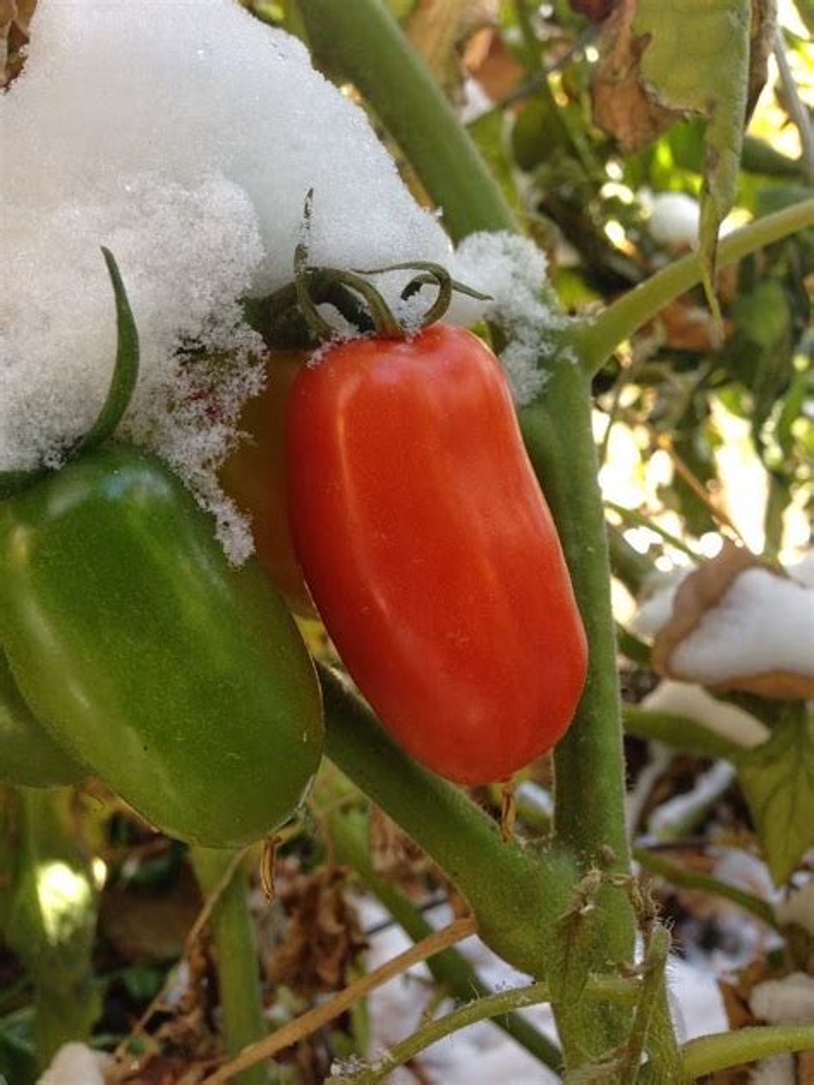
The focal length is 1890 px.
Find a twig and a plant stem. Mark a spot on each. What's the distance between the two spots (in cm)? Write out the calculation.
Twig: pixel (344, 1001), depth ≈ 30.0 cm
Plant stem: pixel (598, 696), depth ≈ 30.4 cm
Gap in the image plane ≈ 6.3 cm
Depth gap = 30.4 − 30.0 = 0.4 cm
Total distance = √(gap in the image plane² + depth gap²) = √(6.3² + 0.4²) = 6.3 cm
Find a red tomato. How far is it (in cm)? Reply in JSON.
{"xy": [435, 551], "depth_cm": 26.2}
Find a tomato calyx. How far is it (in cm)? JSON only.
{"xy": [347, 299], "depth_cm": 27.4}
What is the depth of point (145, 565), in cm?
25.2
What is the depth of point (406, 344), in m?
0.268
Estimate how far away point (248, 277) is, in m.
0.275
